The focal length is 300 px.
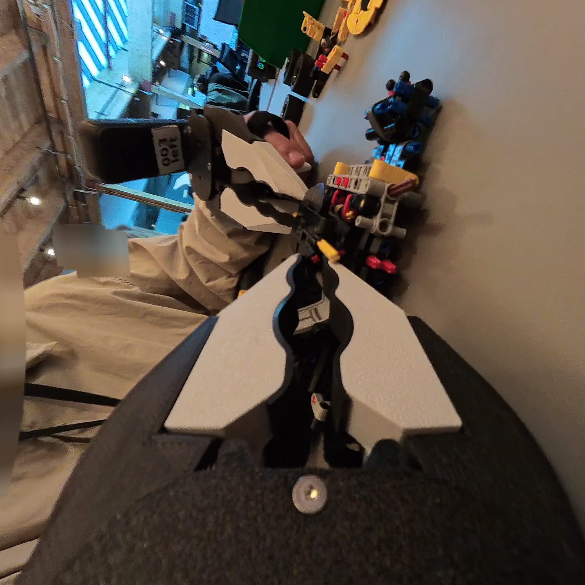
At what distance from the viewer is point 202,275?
49.0 centimetres

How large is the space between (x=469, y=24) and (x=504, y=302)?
13.9cm

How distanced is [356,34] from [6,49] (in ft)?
18.716

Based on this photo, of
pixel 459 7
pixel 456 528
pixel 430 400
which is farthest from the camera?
pixel 459 7

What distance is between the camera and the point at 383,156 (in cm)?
15.7

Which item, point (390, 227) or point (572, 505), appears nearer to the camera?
point (572, 505)

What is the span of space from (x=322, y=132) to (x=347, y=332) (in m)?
0.290

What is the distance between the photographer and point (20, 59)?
3.885 metres

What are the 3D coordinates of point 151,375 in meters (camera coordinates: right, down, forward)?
(-0.035, 0.021, 0.079)

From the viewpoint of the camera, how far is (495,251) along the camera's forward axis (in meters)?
0.102

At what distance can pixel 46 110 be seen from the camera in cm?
468.1

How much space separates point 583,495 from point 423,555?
0.060m

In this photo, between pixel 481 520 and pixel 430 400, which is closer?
pixel 481 520

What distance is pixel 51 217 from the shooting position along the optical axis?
5.110 metres

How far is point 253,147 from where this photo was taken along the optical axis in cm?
22.0

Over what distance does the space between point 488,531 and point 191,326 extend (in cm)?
49.8

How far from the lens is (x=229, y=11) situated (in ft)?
8.891

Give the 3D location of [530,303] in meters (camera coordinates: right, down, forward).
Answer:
(0.075, 0.003, 0.088)

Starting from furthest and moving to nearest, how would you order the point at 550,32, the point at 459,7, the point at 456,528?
the point at 459,7 → the point at 550,32 → the point at 456,528

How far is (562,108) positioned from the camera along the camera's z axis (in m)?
0.088

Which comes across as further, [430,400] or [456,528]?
[430,400]

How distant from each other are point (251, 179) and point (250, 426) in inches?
8.98

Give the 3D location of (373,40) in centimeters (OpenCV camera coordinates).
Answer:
(6.7, -20.5, 23.4)
